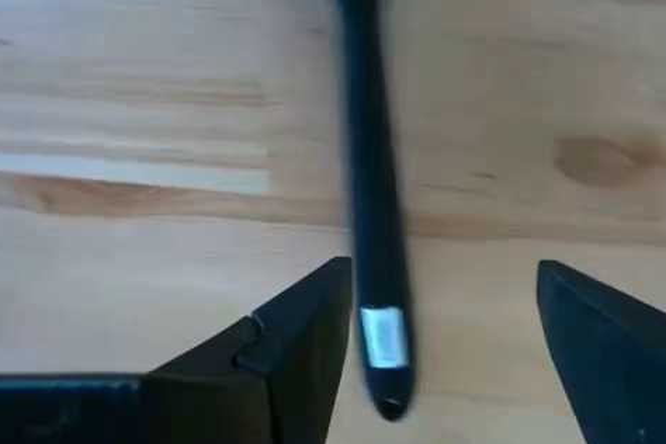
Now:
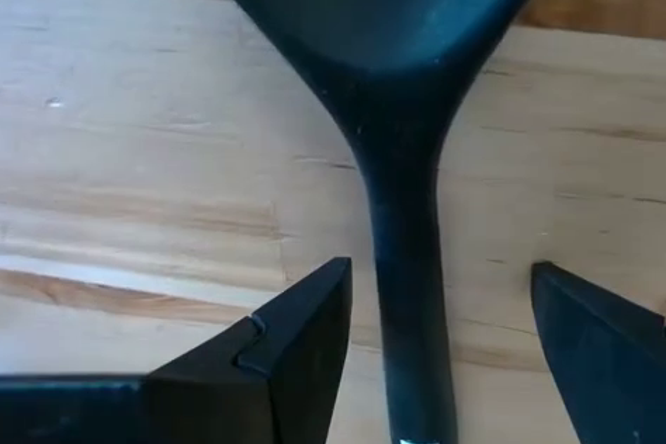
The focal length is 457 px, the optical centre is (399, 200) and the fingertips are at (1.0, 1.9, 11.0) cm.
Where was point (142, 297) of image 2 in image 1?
[139, 191]
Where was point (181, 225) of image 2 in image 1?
[183, 102]
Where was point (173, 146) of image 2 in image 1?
[183, 28]
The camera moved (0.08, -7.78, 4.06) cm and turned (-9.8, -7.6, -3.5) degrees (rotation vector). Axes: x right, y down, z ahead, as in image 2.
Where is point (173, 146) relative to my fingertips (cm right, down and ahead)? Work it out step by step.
In image 1: (183, 28)
Lens distortion: small
Without the rotation = (183, 28) rotated by (9.8, 7.6, 3.5) degrees = (252, -68)
Parallax in y = -68 - 146 = -214 px
Pixels from centre = -68 - 200 = -268 px
Depth = (focal length × move down - pixels from centre × move ahead) / parallax = (457 × (-7.78) - (-268) × 4.06) / (-214) = (-3555.46 - (-1088.08)) / (-214) = -2467.38 / (-214) = 11.5 cm
Right of the camera = (x - centre x) × depth / focal length = (173 - 399) × 11.5 / 457 = -5.7 cm
Down from the camera = (y - centre y) × depth / focal length = (146 - 200) × 11.5 / 457 = -1.4 cm
Offset = (right, down, depth) - fingertips = (-5.7, -1.4, 11.5) - (1.0, 1.9, 11.0) = (-6.7, -3.3, 0.5) cm
If I closed now, would that point be between the fingertips? no
